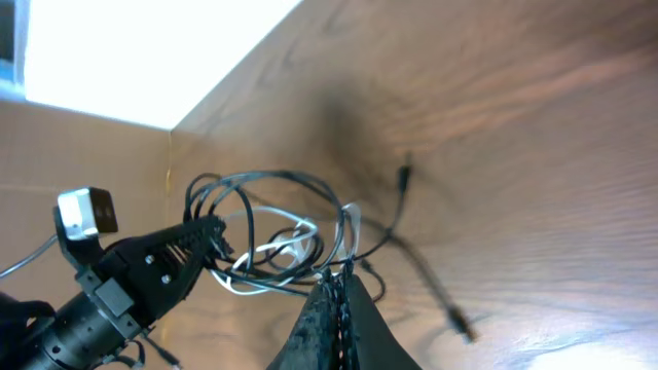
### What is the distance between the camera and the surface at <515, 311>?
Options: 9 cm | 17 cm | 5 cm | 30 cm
30 cm

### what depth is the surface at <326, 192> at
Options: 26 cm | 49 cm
49 cm

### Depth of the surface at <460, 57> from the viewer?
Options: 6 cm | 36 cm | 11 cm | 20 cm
36 cm

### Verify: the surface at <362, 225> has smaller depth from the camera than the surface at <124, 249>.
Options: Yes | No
No

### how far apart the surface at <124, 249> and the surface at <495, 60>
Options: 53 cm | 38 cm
38 cm

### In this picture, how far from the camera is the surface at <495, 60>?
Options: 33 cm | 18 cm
33 cm

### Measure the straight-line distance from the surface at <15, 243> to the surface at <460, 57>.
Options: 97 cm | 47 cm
97 cm

